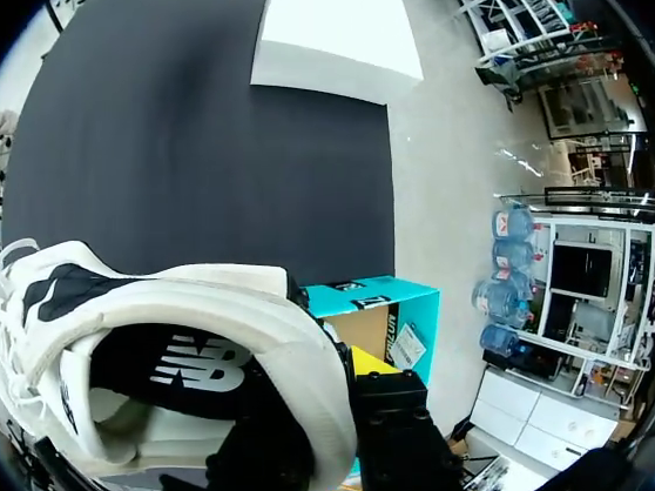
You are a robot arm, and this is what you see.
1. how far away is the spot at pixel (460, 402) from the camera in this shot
202.7 cm.
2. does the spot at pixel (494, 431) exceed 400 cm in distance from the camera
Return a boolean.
False
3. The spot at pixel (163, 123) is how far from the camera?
33.3 cm.
